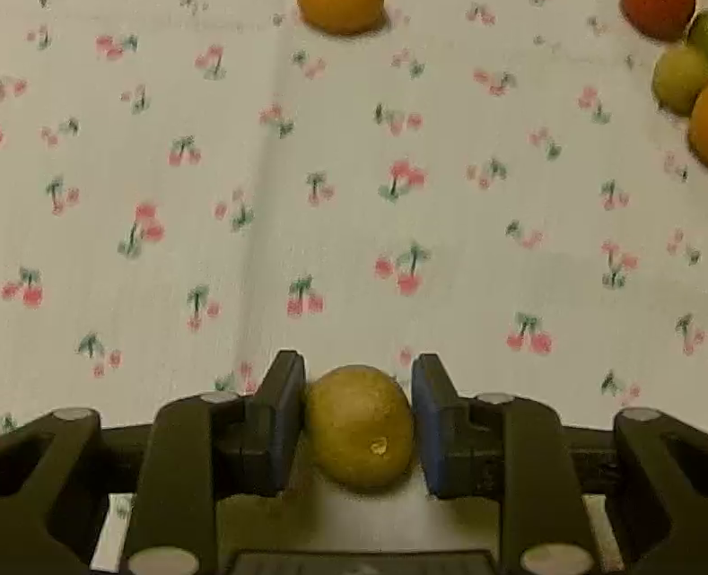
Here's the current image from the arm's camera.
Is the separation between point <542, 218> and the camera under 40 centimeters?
yes
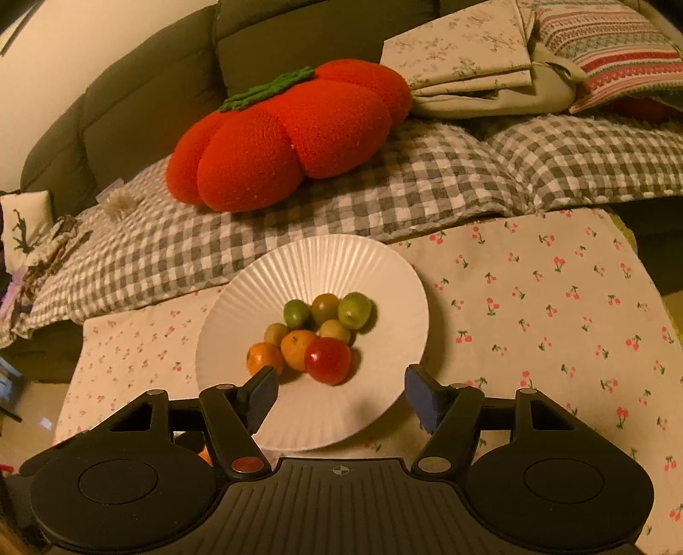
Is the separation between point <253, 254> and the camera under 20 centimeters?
no
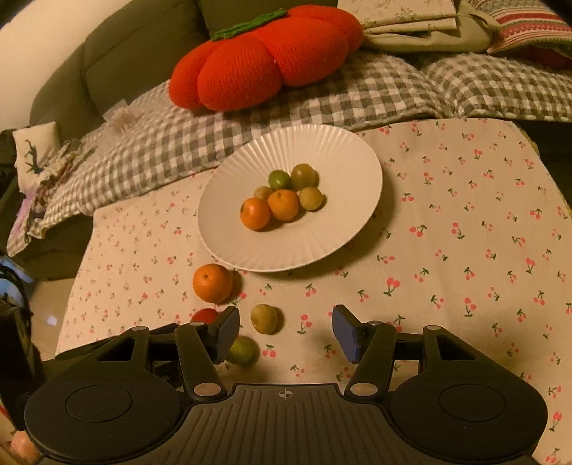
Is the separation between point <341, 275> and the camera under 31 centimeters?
yes
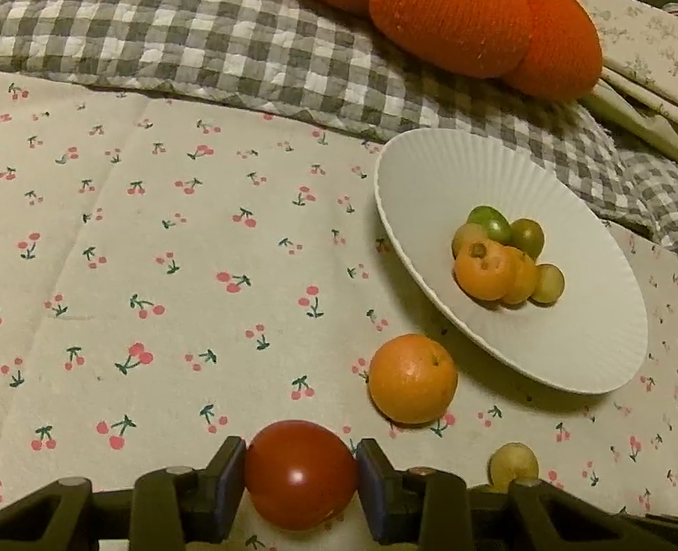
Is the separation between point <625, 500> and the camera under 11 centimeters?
no
